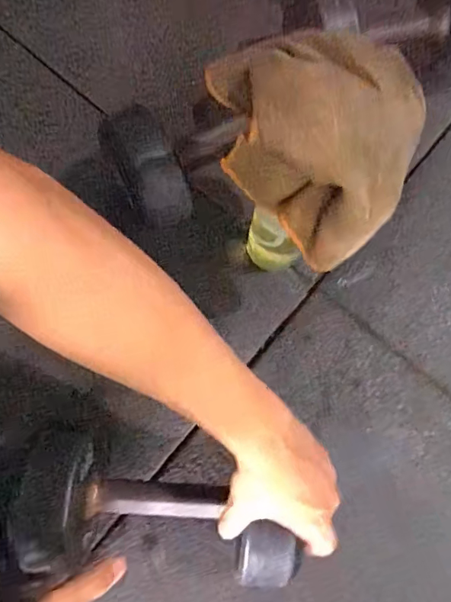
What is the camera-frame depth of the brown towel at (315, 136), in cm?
36.3
